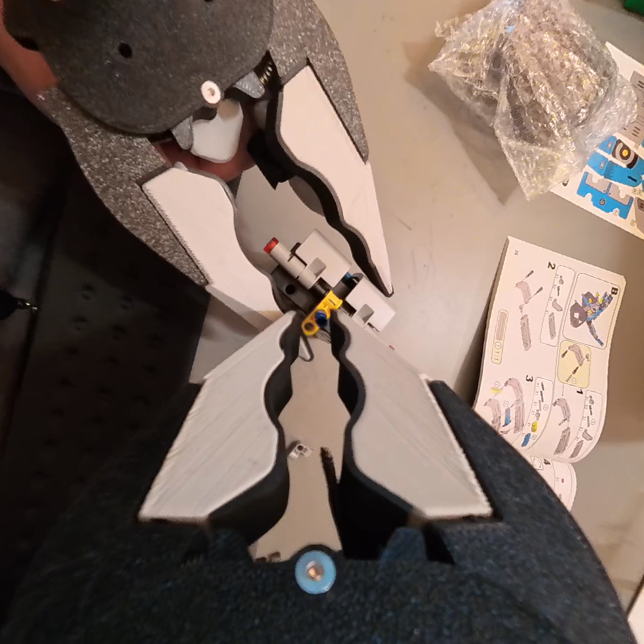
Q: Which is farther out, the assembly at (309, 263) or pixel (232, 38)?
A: The assembly at (309, 263), by depth.
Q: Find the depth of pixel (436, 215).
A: 29.5 cm.
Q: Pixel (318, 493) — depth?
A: I'd say 27.9 cm.
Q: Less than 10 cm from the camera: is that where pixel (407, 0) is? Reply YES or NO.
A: NO
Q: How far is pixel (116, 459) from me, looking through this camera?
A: Pixel (116, 459) sits about 7.0 cm away.
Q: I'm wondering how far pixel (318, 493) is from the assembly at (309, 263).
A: 20.7 cm or so.
